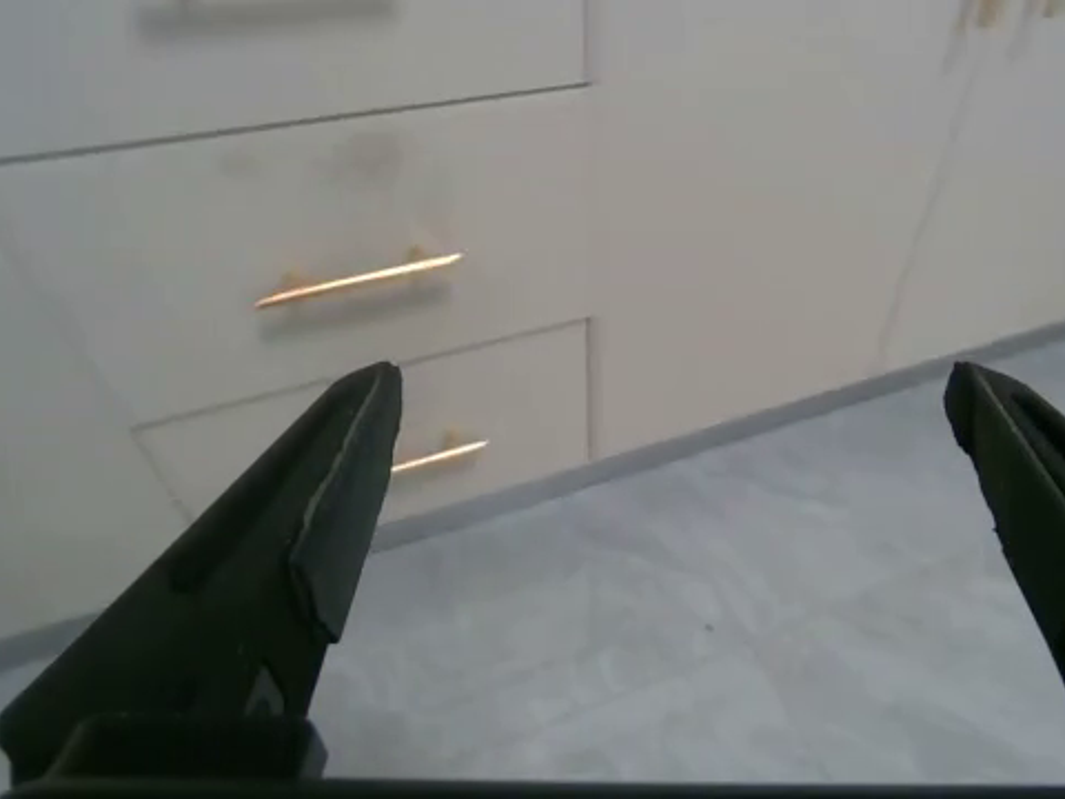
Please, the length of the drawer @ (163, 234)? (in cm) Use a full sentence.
In the real world, the longest dimension of the drawer @ (163, 234) is about 39.1cm.
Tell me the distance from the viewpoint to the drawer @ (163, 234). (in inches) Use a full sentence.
Along the camera's viewing axis, the drawer @ (163, 234) is 19.5in out.
